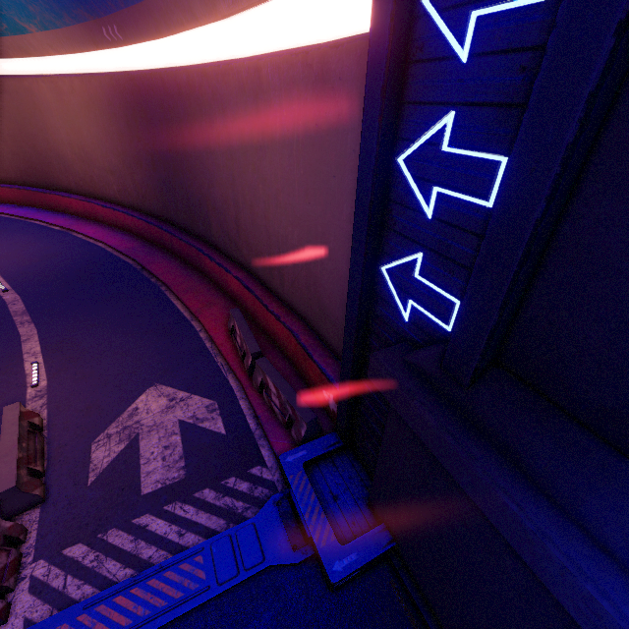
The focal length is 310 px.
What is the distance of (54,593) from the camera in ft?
17.5

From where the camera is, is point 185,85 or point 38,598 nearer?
point 38,598

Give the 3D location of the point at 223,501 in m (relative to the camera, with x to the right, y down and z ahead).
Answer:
(-1.90, 3.92, 6.58)

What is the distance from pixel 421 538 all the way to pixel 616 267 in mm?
4555

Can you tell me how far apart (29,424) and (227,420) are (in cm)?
466

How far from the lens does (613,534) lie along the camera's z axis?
238cm

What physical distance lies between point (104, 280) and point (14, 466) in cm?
988

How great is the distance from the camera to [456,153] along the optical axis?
3.12m

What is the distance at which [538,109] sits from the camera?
2207 millimetres

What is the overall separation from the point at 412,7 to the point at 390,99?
780 mm

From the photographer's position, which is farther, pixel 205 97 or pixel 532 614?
pixel 205 97

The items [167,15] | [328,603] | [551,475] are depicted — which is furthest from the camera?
[167,15]

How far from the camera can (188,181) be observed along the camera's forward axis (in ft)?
43.8

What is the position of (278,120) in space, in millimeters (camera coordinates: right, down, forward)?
(-835, -4516, 7316)

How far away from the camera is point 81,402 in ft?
28.3

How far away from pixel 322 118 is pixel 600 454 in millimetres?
6328

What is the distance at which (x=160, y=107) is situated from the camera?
1251 centimetres

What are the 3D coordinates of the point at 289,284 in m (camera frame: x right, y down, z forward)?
(-0.76, -0.91, 9.55)

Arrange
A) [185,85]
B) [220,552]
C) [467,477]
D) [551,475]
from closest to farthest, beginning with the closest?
[551,475]
[467,477]
[220,552]
[185,85]

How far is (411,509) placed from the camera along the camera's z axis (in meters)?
4.85

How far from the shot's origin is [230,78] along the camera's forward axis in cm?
848

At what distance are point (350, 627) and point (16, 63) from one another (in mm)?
28980

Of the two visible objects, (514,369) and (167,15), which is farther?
(167,15)
